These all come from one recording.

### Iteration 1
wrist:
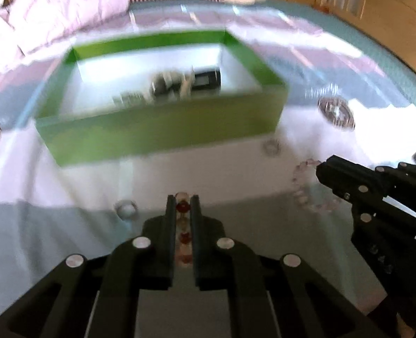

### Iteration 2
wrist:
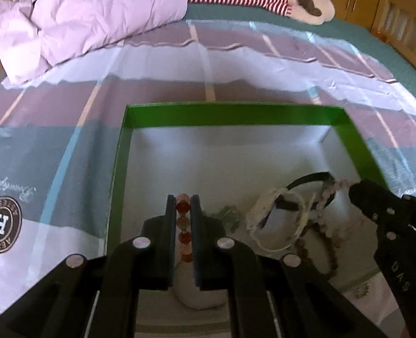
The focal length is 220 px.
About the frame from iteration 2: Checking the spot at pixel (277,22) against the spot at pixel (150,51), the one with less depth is the spot at pixel (150,51).
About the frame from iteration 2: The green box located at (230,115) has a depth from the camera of 9.0 in.
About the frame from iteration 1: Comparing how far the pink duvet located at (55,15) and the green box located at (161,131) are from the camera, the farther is the pink duvet.
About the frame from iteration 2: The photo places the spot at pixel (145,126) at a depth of 8.8 in.
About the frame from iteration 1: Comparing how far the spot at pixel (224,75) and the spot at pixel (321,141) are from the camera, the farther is the spot at pixel (224,75).
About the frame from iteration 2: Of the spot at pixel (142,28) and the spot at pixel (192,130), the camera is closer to the spot at pixel (192,130).
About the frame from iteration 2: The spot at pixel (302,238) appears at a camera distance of 8.3 in.
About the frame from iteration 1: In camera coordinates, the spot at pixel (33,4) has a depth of 13.6 in.
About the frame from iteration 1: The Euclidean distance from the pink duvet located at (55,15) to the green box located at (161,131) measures 23.0 in.
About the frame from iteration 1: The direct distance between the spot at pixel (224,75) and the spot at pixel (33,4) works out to 25.6 in.
